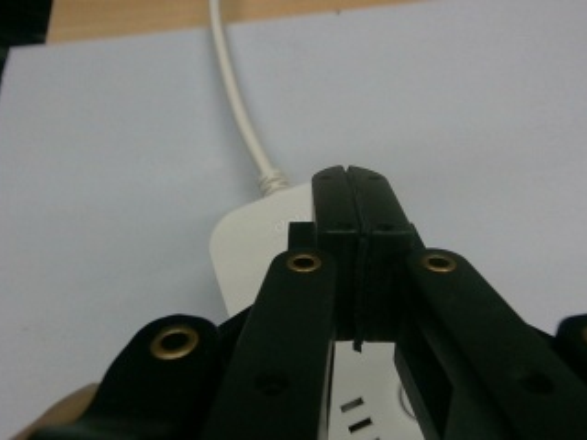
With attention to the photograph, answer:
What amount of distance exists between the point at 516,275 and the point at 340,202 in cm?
12.0

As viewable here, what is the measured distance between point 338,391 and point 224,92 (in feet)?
0.561

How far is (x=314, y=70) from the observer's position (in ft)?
0.761

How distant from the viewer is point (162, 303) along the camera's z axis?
17.8 centimetres

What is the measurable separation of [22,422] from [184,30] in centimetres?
22.3

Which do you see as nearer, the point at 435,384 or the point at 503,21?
the point at 435,384

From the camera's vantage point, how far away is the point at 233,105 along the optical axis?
203 mm

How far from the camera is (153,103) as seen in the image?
0.228m

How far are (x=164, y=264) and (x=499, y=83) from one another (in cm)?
20.3

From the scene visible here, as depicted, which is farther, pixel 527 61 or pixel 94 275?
pixel 527 61

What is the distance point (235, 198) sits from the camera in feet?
0.651

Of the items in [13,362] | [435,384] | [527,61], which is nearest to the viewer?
[435,384]

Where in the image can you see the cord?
[235, 101]

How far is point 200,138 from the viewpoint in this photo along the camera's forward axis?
0.216 m

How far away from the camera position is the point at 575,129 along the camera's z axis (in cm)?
20.0

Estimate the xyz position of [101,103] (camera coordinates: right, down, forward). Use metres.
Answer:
(-0.108, -0.066, 0.231)

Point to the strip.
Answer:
[244, 242]

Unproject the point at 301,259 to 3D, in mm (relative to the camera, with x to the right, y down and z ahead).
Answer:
(2, 8, 79)

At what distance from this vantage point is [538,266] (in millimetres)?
171
